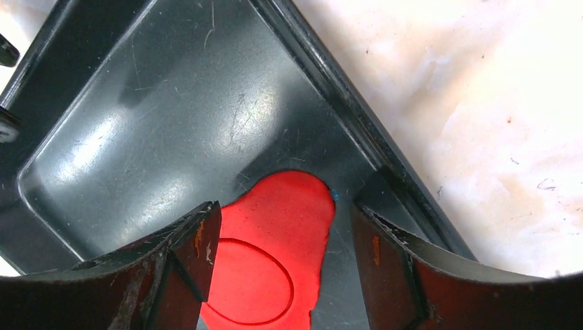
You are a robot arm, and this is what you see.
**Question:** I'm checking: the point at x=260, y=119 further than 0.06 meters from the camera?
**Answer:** yes

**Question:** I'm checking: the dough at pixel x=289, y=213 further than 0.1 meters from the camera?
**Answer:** yes

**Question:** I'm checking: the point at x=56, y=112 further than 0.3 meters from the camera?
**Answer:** no

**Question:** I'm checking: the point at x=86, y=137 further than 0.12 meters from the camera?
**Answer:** yes

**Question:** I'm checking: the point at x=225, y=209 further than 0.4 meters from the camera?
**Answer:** no

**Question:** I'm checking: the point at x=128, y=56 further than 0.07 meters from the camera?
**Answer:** yes

